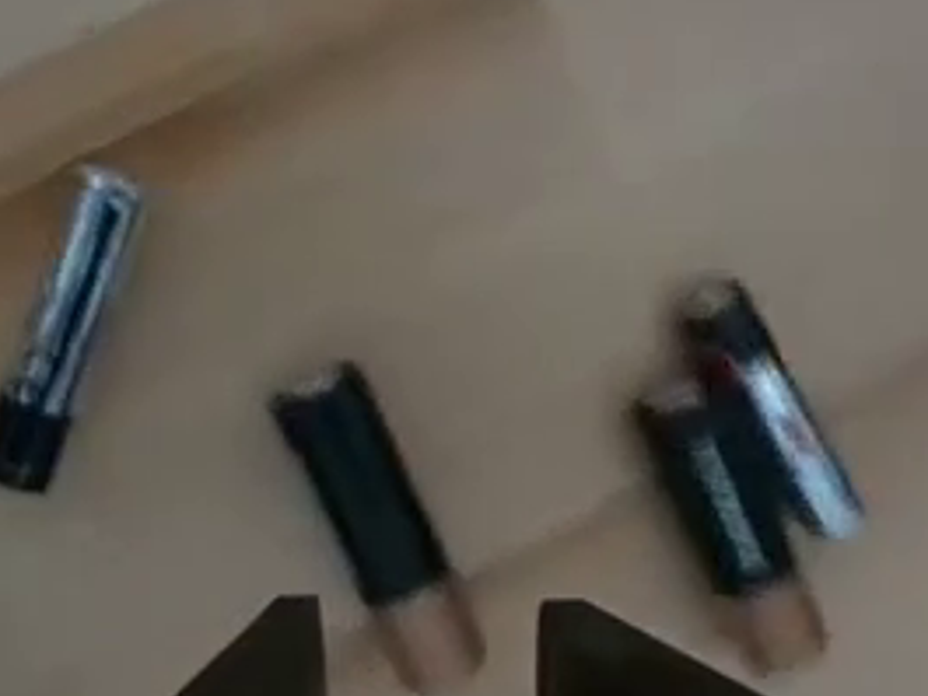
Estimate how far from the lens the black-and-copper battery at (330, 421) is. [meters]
around 0.154 m
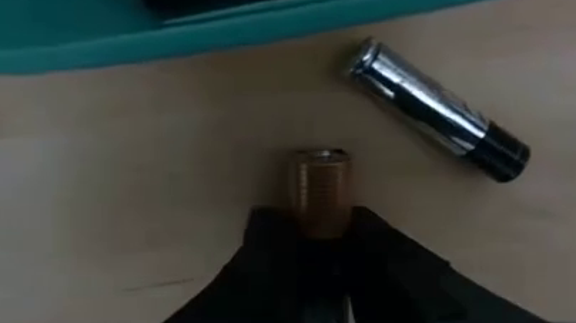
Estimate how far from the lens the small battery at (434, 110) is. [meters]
around 0.095 m
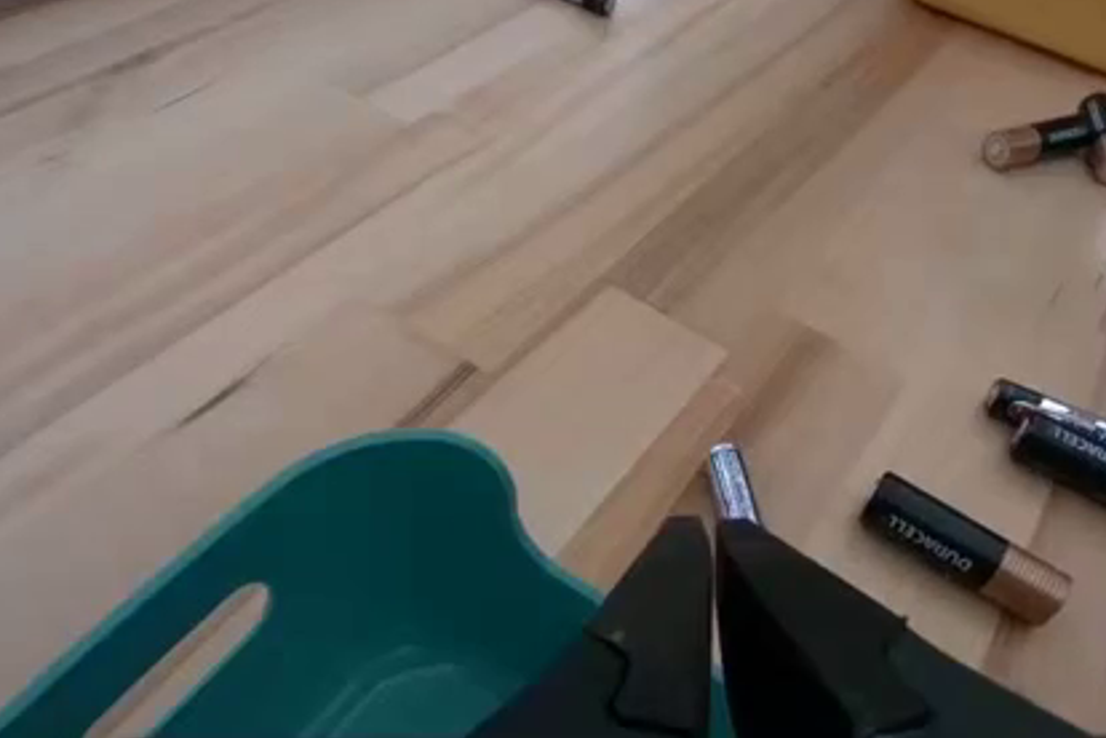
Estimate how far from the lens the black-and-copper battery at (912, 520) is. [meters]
around 0.207 m
